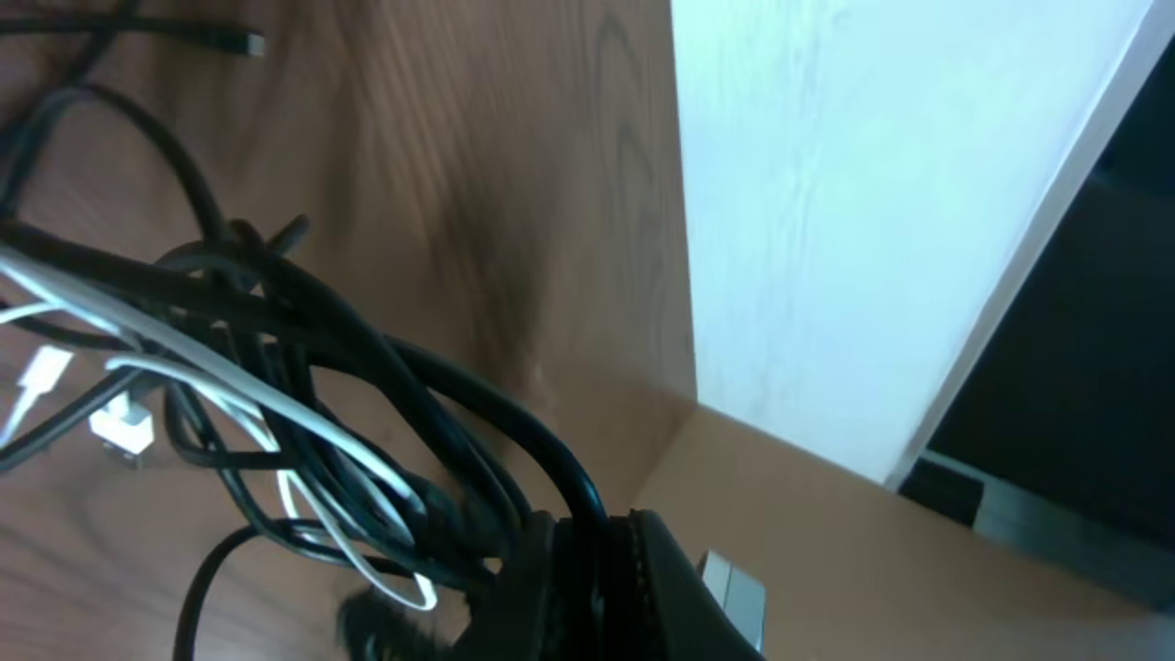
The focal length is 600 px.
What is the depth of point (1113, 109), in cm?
44.4
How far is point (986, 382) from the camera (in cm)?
86.6
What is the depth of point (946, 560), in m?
0.917
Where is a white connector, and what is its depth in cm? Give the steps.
Pixel: (120, 421)
Endpoints: (109, 441), (142, 407)
Size in pixels = √((142 − 109)² + (441 − 407)²) = 47 px
Actual size ≈ 2.2 cm
Depth = focal length × actual size / size in pixels = 600 × 2.2 / 47 = 28.1 cm
